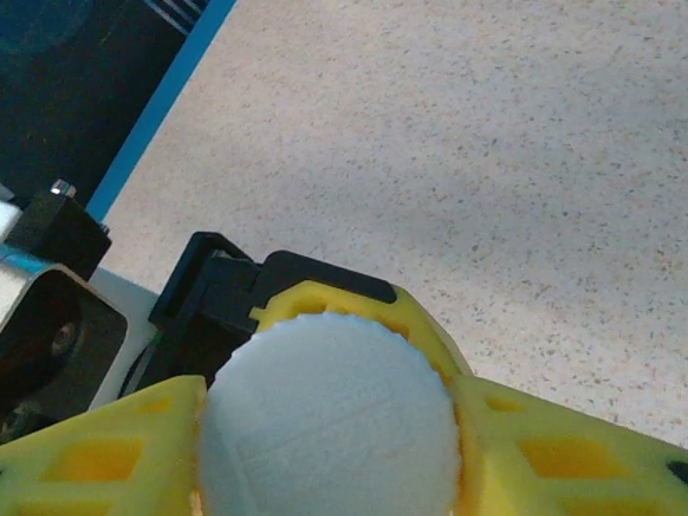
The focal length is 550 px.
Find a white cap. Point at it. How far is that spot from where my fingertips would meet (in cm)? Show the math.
Where the fingertips would meet: at (329, 407), depth ≈ 9.3 cm
White cap: at (329, 429), depth ≈ 7.6 cm
Forward = object depth - fingertip depth = 7.6 - 9.3 = -1.7 cm
Right of the fingertips ≈ 0.0 cm
Down from the fingertips ≈ -0.3 cm
Total distance = sqrt(forward^2 + right^2 + down^2) = sqrt((-1.7)^2 + 0.0^2 + (-0.3)^2) = 1.7 cm
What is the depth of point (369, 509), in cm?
7.2
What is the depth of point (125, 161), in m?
0.716
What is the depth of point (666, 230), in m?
0.315
